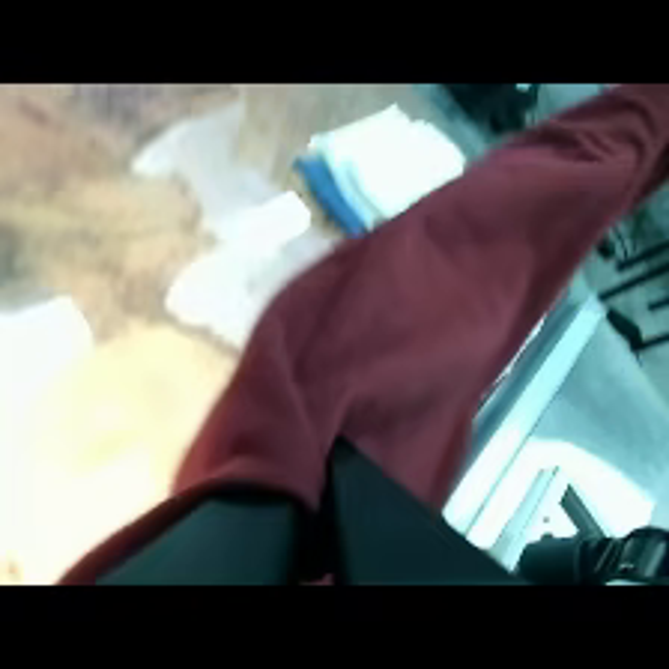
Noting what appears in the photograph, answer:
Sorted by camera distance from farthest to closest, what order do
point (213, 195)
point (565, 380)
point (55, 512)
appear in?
1. point (565, 380)
2. point (213, 195)
3. point (55, 512)

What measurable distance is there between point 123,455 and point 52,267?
0.547 feet

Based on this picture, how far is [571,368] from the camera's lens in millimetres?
1031

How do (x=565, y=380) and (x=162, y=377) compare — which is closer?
(x=162, y=377)

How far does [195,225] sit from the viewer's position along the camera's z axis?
699 millimetres

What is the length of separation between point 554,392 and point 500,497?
214mm

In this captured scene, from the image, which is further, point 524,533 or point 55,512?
point 524,533

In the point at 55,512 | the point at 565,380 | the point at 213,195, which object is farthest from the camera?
the point at 565,380

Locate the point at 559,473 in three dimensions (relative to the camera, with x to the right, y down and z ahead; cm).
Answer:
(30.8, 15.8, 89.1)

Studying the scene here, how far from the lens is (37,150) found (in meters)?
0.62

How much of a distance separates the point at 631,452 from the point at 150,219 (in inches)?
30.46

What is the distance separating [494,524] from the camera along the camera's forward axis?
2.632 ft

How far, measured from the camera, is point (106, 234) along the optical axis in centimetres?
63.5

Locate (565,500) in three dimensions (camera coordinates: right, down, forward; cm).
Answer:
(31.1, 18.9, 87.8)

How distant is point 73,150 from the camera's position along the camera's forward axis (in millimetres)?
647

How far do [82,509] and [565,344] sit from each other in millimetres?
750

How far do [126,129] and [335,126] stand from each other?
0.974 feet

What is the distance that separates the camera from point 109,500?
1.813 ft

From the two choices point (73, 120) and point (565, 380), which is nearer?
point (73, 120)

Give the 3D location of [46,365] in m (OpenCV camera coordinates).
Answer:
(-0.207, 0.015, 0.560)

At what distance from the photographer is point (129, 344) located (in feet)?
2.00

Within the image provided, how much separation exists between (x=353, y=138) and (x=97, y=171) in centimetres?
35.0

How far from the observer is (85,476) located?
54.8 centimetres
